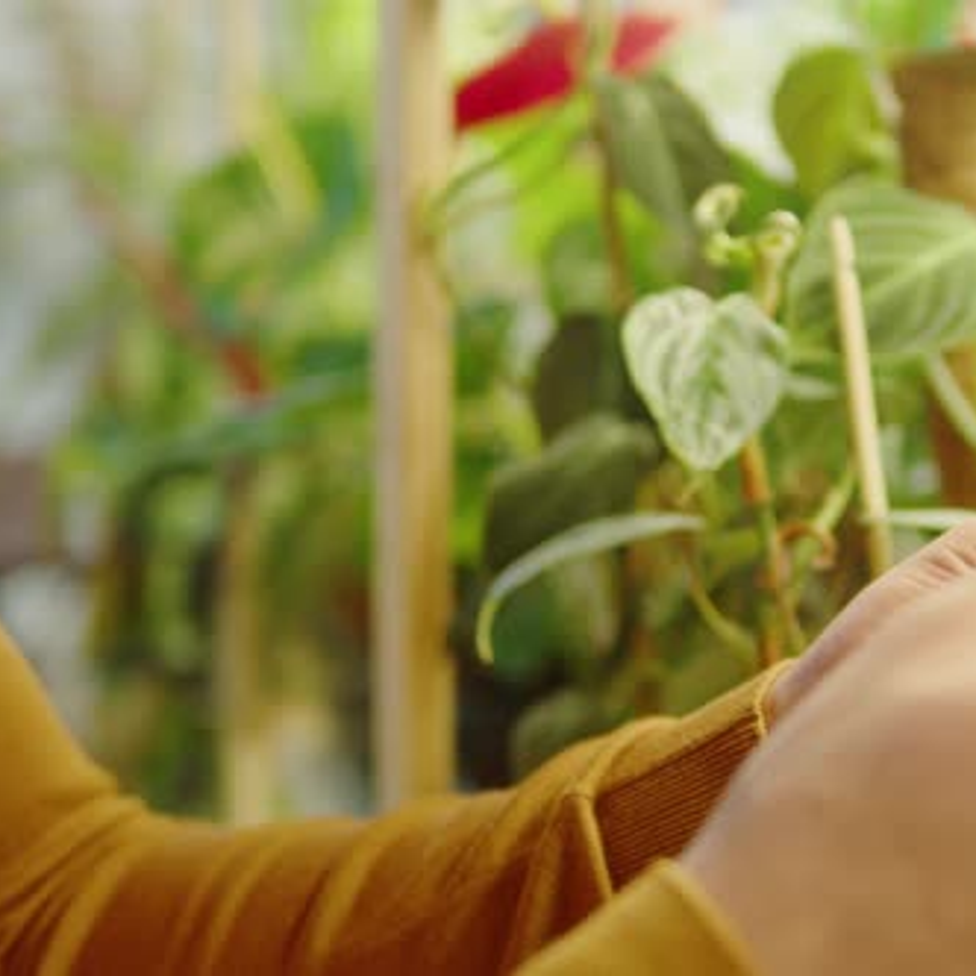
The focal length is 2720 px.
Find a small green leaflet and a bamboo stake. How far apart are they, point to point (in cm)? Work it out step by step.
Small green leaflet: at (918, 271), depth: about 103.2 cm
Bamboo stake: at (862, 395), depth: about 98.5 cm
Offset in the image plane: about 5.4 cm
Depth offset = 103.2 - 98.5 = 4.7 cm
Total distance = sqrt(offset in the image plane^2 + depth offset^2) = sqrt(5.4^2 + 4.7^2) = 7.2 cm
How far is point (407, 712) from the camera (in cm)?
127.3
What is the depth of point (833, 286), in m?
1.015
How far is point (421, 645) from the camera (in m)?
1.275
